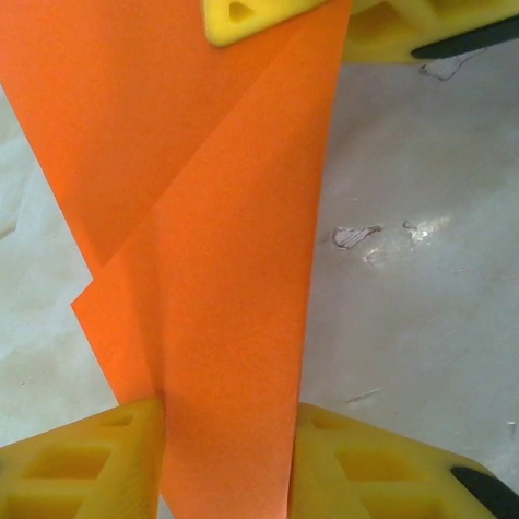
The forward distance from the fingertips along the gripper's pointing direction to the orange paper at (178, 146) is 4.0 centimeters.
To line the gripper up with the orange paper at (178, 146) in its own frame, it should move 1.1 centimeters to the left and 5.2 centimeters up.
